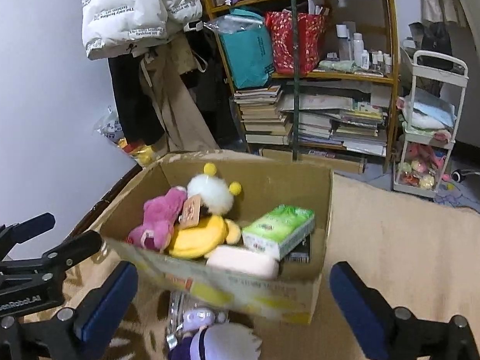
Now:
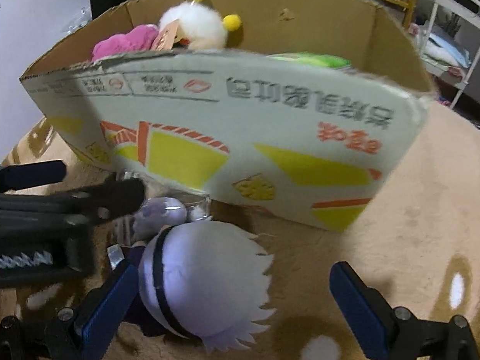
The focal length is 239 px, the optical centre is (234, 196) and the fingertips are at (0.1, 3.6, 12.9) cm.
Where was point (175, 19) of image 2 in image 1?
[198, 193]
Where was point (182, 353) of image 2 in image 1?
out of view
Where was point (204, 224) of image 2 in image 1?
[225, 326]
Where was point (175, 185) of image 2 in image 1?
[208, 302]
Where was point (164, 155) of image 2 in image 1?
[201, 291]
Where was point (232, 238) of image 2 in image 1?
[239, 334]
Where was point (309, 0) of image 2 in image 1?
[284, 171]
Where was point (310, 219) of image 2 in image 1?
[284, 319]
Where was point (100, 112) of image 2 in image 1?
[162, 268]
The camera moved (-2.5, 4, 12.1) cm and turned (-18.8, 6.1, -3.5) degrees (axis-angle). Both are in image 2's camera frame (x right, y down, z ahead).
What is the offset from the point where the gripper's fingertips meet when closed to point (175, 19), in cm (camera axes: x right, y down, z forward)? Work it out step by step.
Match in image 1: (198, 193)
Lens distortion: too large to triangulate
Depth ≈ 14.8 cm
Right of the camera ≈ -4.7 cm
Down from the camera ≈ -14.2 cm
Offset = (right, down, depth) - fingertips = (-4.7, -14.2, 14.8) - (0.1, 3.6, 12.9) = (-4.8, -17.8, 1.9) cm
Between the fingers? no
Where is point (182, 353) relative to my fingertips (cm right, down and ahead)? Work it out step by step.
Match in image 1: out of view, so can't triangulate
Depth ≈ 12.8 cm
Right of the camera ≈ -3.3 cm
Down from the camera ≈ 10.2 cm
Offset = (right, down, depth) - fingertips = (-3.3, 10.2, 12.8) - (0.1, 3.6, 12.9) = (-3.4, 6.6, -0.1) cm
Between the fingers? no
